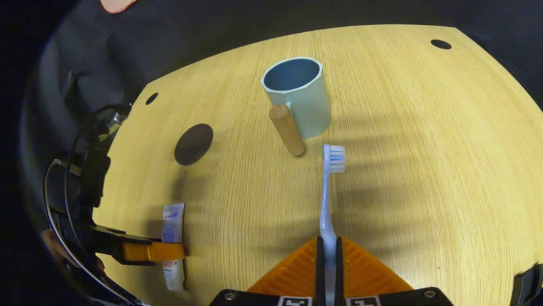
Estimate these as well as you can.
> Check whether the point at <506, 143> lies at a greater depth than the point at <253, 67>.
A) Yes
B) No
B) No
> Give me the range from the camera to the point at <396, 182>.
A) 21 cm
B) 35 cm
A) 21 cm
> Has the point at <343, 250> got more than 20 cm of space between it and the camera?
A) No
B) Yes
A) No
> So how far away from us is the point at <373, 254> in this picture?
A) 10 cm
B) 18 cm
C) 33 cm
B) 18 cm
> Quick one: how much further out is the point at <190, 215> than the point at <466, 267>?
A) 9 cm
B) 4 cm
C) 2 cm
D) 18 cm
D) 18 cm
